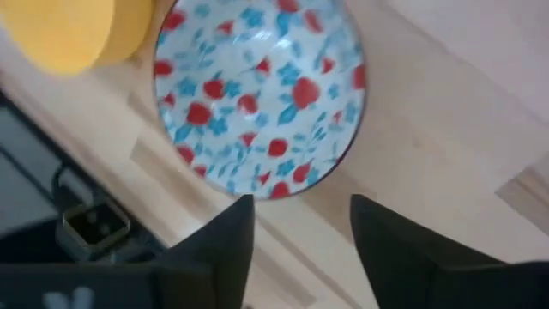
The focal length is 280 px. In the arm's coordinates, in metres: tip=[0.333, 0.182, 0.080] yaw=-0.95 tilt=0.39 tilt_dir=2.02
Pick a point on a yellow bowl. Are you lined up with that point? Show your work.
Yellow bowl: at (75, 34)
Going straight down, the gripper lands at: (324, 172)
Offset right in the picture ≈ -0.217 m
Offset up in the picture ≈ 0.079 m
Picture right, in the arm's axes = (cos(yaw), sin(yaw)) = (cos(-0.95), sin(-0.95)) = (0.582, -0.813)
Picture up, in the arm's axes = (-sin(yaw), cos(yaw)) = (0.813, 0.582)
Move = offset right × picture right + offset up × picture up = -0.217 × (0.582, -0.813) + 0.079 × (0.813, 0.582) = (-0.062, 0.222) m
Goal = tip + move = (0.333, 0.182) + (-0.062, 0.222) = (0.271, 0.404) m
Distance to move = √((-0.062)² + 0.222²) = 0.230 m
Lined up (within 0.02 m)? 0.230 ≥ 0.02, so no
